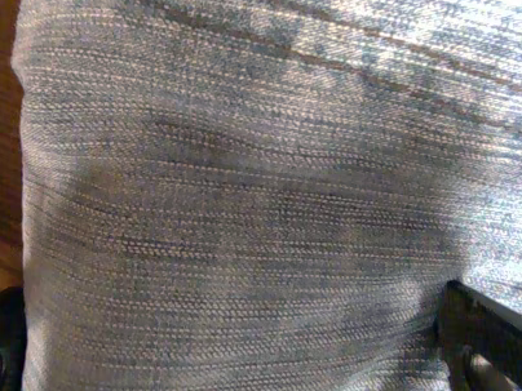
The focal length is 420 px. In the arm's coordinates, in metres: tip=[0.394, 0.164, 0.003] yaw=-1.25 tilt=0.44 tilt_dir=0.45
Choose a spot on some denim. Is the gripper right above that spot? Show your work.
Denim: pixel (264, 146)
Where the gripper would land: (234, 308)
Error right in the image ≈ 0.007 m
Error up in the image ≈ 0.036 m
Image right, in the arm's axes = (cos(yaw), sin(yaw)) = (cos(-1.25), sin(-1.25)) = (0.315, -0.949)
Image up, in the arm's axes = (-sin(yaw), cos(yaw)) = (0.949, 0.315)
Move = error right × image right + error up × image up = 0.007 × (0.315, -0.949) + 0.036 × (0.949, 0.315) = (0.036, 0.005) m
New position = tip + move = (0.394, 0.164) + (0.036, 0.005) = (0.430, 0.169) m
Length of the move = √(0.036² + 0.005²) = 0.036 m
Lined up (within 0.02 m)? 0.036 ≥ 0.02, so no
